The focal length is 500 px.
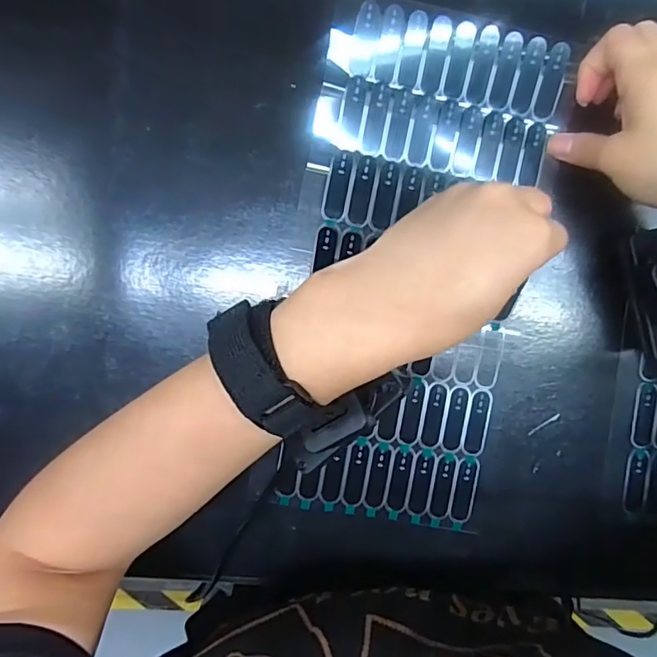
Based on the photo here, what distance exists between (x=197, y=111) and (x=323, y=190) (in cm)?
8.2

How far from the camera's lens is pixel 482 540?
0.967 feet

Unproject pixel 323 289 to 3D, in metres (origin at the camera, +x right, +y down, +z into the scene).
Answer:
(-0.001, -0.015, 0.200)

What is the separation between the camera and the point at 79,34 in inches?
11.13

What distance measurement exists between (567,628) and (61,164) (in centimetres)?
36.1

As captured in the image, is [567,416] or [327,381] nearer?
[327,381]

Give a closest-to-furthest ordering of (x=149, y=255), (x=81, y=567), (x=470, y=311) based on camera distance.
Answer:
(x=470, y=311)
(x=81, y=567)
(x=149, y=255)

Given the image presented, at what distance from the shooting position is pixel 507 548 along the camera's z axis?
29.3 cm

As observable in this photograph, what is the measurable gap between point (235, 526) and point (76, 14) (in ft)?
0.960

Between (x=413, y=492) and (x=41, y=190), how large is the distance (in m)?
0.272

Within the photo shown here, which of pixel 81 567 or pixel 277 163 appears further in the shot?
pixel 277 163

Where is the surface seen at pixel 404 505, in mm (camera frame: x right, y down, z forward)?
(47, 107, 299)

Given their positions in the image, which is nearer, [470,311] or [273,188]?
[470,311]

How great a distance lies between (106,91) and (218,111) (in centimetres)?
5.9

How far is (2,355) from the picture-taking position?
1.007ft

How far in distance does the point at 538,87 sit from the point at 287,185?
15.0 cm

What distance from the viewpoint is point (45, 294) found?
0.987ft

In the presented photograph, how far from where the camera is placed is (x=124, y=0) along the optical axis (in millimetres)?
280

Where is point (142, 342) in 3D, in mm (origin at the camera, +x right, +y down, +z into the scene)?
(-102, 8, 296)

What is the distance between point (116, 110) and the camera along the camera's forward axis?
28.7 centimetres

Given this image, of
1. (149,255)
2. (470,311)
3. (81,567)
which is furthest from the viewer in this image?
(149,255)

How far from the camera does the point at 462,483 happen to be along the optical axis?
0.973ft

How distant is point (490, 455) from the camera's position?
294mm
